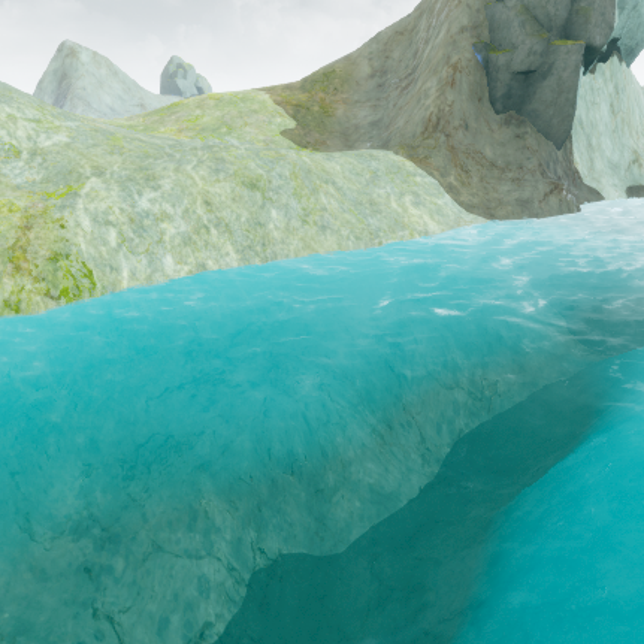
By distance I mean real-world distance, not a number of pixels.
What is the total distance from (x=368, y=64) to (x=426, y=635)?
36.0m

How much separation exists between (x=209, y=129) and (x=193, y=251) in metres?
14.6

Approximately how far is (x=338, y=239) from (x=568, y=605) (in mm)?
15567

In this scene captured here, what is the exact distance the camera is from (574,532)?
8.11m

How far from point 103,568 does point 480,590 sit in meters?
8.87

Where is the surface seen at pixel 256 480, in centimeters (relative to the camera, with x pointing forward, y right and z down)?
(1321, -186, 451)

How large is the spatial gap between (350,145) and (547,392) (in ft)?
65.2

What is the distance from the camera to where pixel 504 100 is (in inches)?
1122

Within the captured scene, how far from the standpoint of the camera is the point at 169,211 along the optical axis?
17996 mm

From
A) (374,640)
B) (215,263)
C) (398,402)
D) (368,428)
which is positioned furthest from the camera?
(215,263)

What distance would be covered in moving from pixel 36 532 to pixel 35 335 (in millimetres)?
5491

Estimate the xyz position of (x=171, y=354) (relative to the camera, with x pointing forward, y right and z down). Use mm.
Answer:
(15249, -4818, 1101)

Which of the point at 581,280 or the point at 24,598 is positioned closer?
the point at 24,598

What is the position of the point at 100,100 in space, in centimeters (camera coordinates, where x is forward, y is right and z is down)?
(5900, -2618, -2590)

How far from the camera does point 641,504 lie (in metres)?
8.00

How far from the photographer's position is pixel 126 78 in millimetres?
63711

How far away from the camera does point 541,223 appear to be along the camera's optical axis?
82.7 feet

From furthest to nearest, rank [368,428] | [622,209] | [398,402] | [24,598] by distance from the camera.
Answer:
1. [622,209]
2. [398,402]
3. [368,428]
4. [24,598]

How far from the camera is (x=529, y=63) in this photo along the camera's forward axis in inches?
1069

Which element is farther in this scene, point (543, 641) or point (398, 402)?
point (398, 402)

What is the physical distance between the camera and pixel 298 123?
31.5m

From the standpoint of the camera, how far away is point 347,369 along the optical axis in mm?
15946

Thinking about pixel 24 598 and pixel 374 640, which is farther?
pixel 374 640
